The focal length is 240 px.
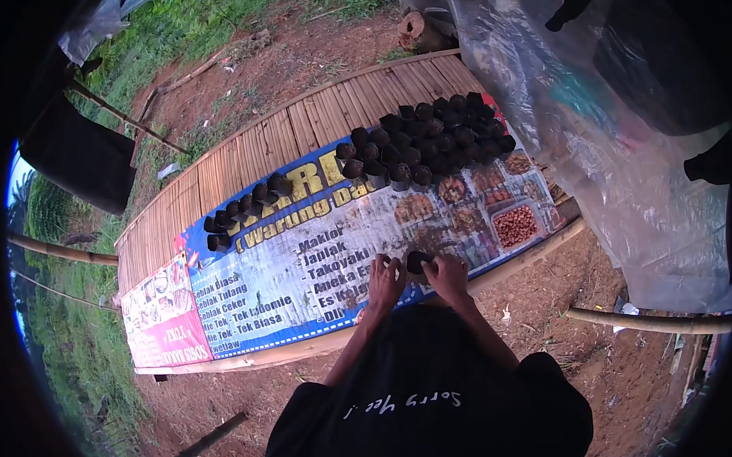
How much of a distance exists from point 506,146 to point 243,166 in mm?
932

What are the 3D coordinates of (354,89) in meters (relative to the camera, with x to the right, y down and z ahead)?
(-0.048, -0.525, 0.802)

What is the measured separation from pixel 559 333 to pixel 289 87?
130.20 inches

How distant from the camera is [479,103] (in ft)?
2.120

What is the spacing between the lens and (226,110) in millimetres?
2270

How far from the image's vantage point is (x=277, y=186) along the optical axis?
700 millimetres

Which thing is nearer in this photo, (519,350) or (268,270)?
(268,270)

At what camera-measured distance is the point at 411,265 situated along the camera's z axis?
58.8cm

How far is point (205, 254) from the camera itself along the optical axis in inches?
31.04

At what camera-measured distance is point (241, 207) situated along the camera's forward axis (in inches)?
28.24

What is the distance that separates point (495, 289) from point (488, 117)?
1.065 metres

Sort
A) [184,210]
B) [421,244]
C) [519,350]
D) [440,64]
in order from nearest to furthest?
[421,244] → [440,64] → [184,210] → [519,350]

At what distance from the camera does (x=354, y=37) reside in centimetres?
227.3

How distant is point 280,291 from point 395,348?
0.470m

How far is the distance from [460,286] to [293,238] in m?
0.507

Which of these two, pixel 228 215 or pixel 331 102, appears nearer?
pixel 228 215

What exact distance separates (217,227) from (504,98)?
48.52 inches

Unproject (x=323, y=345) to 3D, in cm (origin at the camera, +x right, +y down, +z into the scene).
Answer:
(-13.1, 35.7, 66.4)

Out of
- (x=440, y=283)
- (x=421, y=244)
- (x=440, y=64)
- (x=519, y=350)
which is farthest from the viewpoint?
(x=519, y=350)

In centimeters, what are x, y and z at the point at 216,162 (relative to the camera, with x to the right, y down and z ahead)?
(-64.9, -28.4, 86.8)

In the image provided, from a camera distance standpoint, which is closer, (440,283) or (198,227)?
(440,283)

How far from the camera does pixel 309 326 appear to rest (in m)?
0.681

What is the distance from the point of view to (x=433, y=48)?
0.869 metres
